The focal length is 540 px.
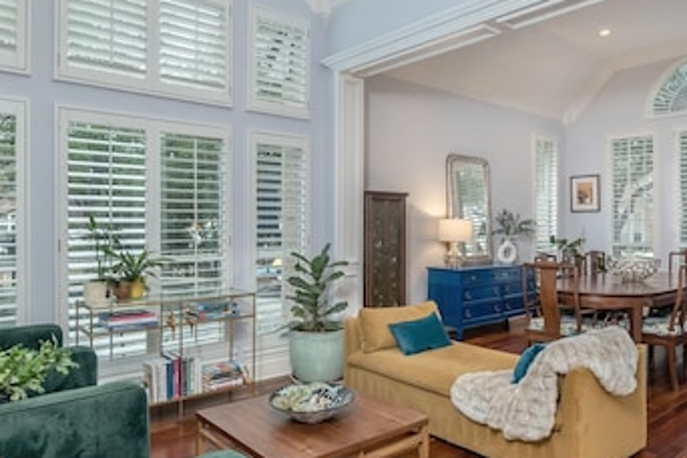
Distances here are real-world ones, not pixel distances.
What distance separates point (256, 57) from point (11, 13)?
1.73 m

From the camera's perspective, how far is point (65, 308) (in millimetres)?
3926

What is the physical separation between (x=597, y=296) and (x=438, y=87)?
3408mm

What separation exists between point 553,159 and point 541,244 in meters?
1.32

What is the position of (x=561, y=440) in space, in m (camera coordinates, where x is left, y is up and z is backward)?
(-1.08, -1.05, -2.57)

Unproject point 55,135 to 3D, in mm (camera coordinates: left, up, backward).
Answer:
(1927, 630, -3919)

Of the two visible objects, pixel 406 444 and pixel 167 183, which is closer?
pixel 406 444

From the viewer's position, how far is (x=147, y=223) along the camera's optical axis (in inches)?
167

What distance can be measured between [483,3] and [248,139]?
2.20m

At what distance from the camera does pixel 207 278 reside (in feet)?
14.9

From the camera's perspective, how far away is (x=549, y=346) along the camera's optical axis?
8.57 ft

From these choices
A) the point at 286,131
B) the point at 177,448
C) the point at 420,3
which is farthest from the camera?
the point at 286,131

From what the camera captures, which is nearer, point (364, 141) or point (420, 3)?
point (420, 3)

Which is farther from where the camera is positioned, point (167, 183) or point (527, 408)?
point (167, 183)

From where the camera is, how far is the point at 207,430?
2.82 meters

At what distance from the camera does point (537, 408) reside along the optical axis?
2604 millimetres

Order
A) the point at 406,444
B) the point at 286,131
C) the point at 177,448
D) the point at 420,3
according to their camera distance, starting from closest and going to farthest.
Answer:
the point at 406,444 < the point at 177,448 < the point at 420,3 < the point at 286,131

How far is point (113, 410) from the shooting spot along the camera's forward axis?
1.91 metres

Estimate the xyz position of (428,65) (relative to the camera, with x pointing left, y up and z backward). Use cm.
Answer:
(-100, 186, -615)

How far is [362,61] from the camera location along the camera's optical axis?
479 centimetres

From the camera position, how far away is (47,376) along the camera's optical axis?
2.34m

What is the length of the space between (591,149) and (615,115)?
57cm

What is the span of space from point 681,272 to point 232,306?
366 centimetres
